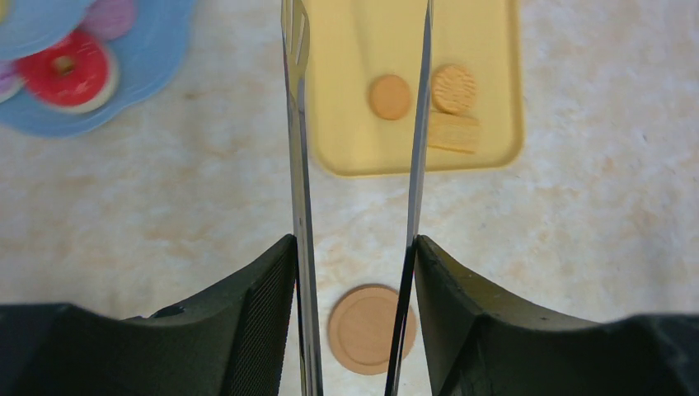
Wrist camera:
Q1. Were the red doughnut at pixel [68, 73] and the round orange biscuit at pixel [452, 78] swapped, would the camera then see the round orange biscuit at pixel [452, 78] to the left or right of the red doughnut at pixel [68, 73]?
[1] left [2] right
A1. 1

Q2. Which side of the round orange biscuit at pixel [452, 78], left or right in the camera view, faces away from the red doughnut at pixel [68, 73]?
[1] left [2] right
A2. 2

Q3. If the blue plate at pixel [149, 49] swapped spots with whatever lies at the centre of the frame, would the blue plate at pixel [149, 49] head right or left?
[1] right [2] left
A3. 1

